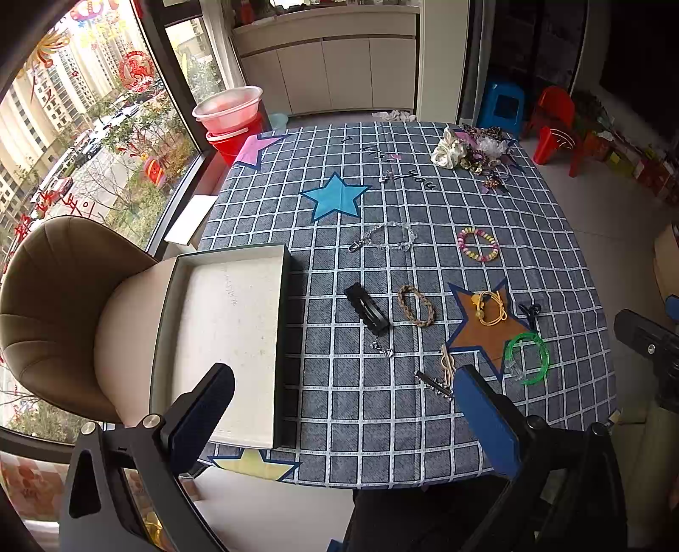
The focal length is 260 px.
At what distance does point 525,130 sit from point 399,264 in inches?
78.57

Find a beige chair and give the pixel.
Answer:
[55, 297]

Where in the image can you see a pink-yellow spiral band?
(478,244)

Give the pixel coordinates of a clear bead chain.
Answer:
[384,240]

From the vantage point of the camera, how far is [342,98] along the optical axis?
4.796 ft

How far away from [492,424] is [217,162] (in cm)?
178.7

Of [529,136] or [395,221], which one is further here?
[529,136]

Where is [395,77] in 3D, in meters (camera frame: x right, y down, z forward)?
(0.348, -1.395, 1.270)

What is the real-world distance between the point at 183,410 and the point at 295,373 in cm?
27.3

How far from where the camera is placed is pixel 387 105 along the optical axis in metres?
1.491

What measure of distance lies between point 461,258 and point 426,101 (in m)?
1.518

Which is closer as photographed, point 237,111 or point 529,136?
point 237,111

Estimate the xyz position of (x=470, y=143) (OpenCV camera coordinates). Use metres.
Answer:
(0.321, -0.367, 0.523)

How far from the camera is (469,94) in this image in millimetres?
1183

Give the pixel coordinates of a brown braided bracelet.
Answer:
(416, 305)

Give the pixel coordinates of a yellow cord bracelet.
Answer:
(492,308)

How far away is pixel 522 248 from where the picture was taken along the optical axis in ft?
1.254

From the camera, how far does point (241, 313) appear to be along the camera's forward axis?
0.375 m

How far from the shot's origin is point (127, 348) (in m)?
0.503

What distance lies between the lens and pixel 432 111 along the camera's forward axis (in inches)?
53.50

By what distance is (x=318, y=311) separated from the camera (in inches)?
14.59

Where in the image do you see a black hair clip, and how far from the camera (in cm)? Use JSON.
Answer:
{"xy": [367, 308], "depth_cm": 36.2}

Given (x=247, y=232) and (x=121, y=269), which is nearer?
(x=247, y=232)
